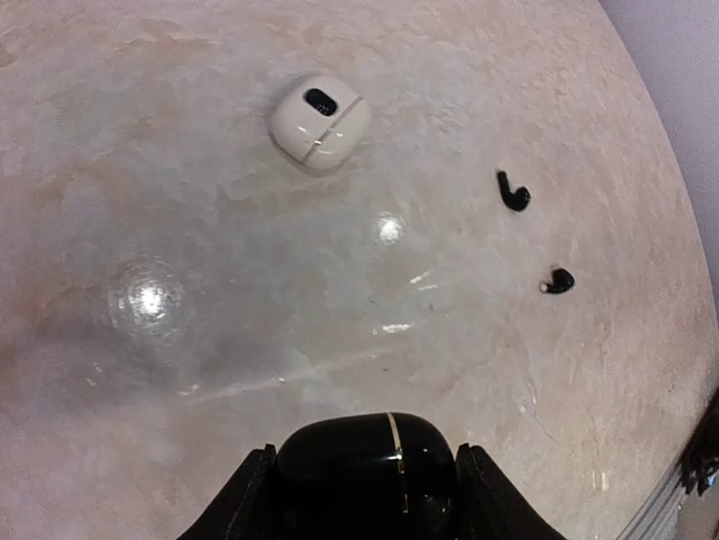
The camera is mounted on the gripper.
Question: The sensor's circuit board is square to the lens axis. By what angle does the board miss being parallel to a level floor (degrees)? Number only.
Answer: 26

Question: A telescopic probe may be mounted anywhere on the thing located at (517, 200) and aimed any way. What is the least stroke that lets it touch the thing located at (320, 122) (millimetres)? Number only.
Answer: 110

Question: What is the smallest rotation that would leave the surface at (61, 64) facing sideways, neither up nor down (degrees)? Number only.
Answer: 90

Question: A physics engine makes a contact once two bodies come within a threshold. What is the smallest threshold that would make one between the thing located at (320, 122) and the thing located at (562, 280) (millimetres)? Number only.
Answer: 164

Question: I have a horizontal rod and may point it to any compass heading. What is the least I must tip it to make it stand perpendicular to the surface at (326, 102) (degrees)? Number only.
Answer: 87

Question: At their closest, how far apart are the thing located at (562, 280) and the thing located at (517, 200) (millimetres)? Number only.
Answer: 53

